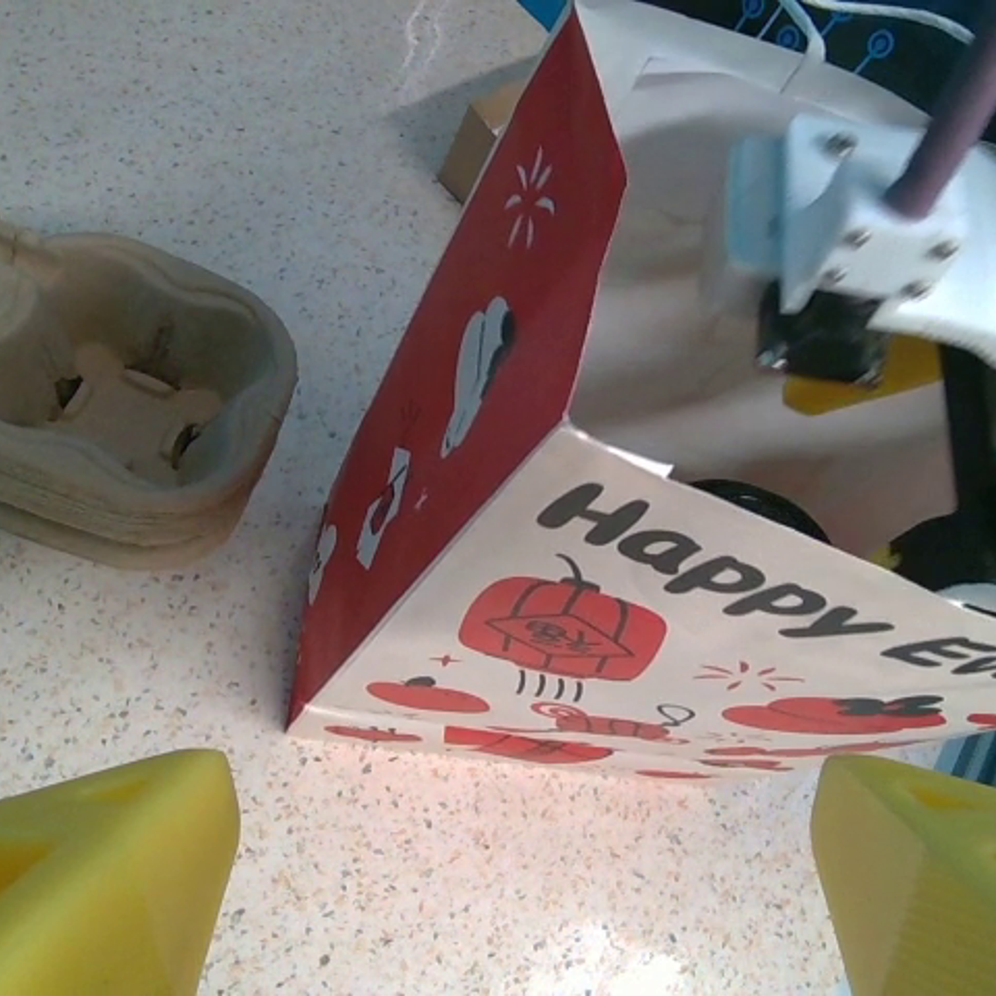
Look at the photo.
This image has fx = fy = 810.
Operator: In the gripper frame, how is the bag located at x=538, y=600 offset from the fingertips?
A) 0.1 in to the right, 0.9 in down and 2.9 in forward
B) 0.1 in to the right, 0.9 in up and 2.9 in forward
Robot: A
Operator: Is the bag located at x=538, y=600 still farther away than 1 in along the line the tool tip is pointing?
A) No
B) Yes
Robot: B
